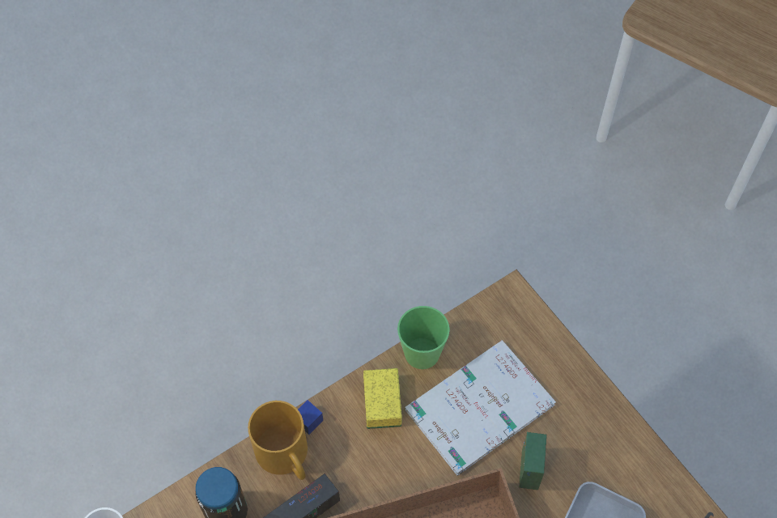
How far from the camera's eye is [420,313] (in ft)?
6.317

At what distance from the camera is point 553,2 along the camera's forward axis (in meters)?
3.310

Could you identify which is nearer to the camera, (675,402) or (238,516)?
(238,516)

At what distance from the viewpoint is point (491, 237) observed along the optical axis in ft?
9.575

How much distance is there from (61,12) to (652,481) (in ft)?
7.386

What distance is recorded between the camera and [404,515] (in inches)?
72.07

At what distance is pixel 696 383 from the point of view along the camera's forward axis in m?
2.719

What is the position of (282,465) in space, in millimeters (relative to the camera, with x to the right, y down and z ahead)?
(-170, 331, 1831)

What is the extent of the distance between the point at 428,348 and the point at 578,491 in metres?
0.352

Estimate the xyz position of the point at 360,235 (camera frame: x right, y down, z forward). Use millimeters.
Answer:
(-71, -61, 2922)

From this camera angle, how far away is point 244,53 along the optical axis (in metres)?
3.216

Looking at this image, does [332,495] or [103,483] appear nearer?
[332,495]

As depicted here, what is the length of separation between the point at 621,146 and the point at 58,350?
5.051 feet

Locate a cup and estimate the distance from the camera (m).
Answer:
(422,336), 1.980 m

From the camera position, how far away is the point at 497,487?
1.846 metres

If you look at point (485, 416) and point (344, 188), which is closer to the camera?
point (485, 416)

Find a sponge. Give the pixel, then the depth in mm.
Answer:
(382, 398), 1889 mm

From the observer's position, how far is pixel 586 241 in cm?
291.2

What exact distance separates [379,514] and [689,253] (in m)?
1.402
